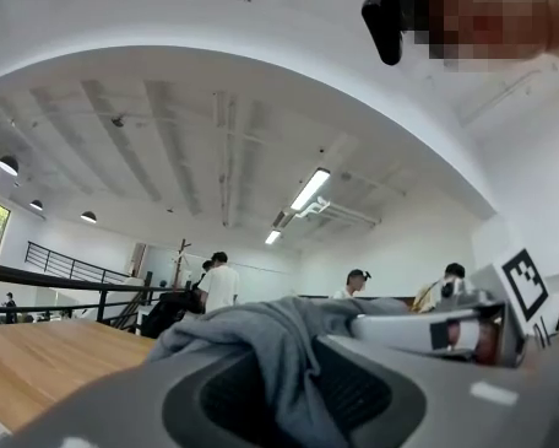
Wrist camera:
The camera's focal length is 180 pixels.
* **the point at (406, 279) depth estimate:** 2.18 meters
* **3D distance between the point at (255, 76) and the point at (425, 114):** 1.17 meters
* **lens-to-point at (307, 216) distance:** 3.71 meters
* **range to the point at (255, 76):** 0.78 meters
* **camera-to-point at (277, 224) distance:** 4.16 meters
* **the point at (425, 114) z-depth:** 1.02 meters
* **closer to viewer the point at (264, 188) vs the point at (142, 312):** the point at (142, 312)
